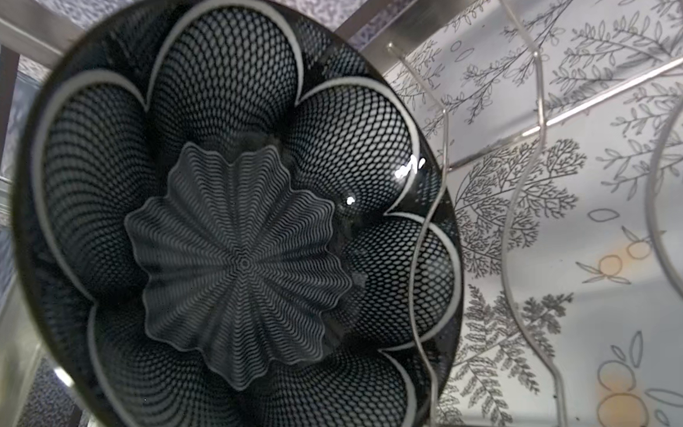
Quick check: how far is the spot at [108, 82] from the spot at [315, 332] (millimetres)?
About 82 mm.
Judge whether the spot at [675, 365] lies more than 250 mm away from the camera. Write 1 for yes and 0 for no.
0
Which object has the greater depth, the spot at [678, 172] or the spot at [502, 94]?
The spot at [502, 94].
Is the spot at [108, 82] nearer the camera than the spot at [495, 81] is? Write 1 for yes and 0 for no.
1
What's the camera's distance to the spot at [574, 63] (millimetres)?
About 170 mm.
